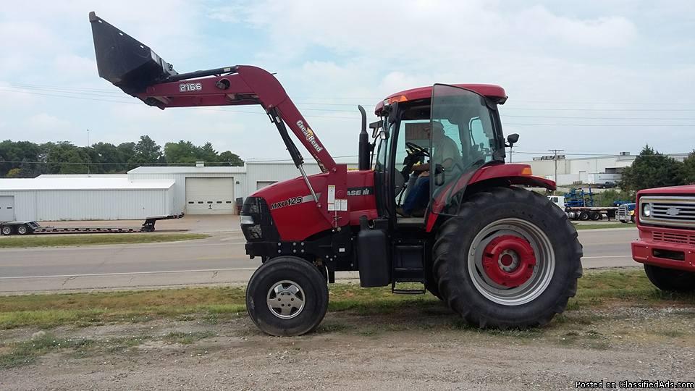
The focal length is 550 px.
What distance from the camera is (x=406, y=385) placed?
4266mm

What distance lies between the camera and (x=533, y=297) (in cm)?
593

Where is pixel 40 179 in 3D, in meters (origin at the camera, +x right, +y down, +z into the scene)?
(-25.96, -1.31, 46.09)

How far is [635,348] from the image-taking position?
201 inches

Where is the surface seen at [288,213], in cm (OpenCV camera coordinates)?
(-67, 20, 623)

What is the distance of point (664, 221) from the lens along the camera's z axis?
7.03 meters

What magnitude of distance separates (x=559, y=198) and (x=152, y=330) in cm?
3964

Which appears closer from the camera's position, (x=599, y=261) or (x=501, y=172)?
(x=501, y=172)

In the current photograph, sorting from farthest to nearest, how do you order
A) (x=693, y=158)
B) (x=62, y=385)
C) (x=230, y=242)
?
(x=693, y=158), (x=230, y=242), (x=62, y=385)

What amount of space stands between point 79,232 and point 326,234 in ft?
101

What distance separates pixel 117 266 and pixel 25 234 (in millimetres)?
22303

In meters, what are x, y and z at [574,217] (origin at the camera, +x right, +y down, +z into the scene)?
(16.45, 1.60, 39.56)

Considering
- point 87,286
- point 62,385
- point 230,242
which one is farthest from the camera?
point 230,242

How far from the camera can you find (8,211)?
35250mm

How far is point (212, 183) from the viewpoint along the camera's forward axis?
50.5 meters

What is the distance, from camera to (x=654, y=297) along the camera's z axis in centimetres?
753

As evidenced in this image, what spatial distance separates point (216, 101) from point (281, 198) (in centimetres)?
139

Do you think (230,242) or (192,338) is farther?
(230,242)

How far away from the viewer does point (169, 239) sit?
2528 centimetres

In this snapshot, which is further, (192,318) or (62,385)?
(192,318)

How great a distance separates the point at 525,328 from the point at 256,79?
4.02 m

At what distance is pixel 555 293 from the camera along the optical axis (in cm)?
588

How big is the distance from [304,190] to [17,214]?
1641 inches
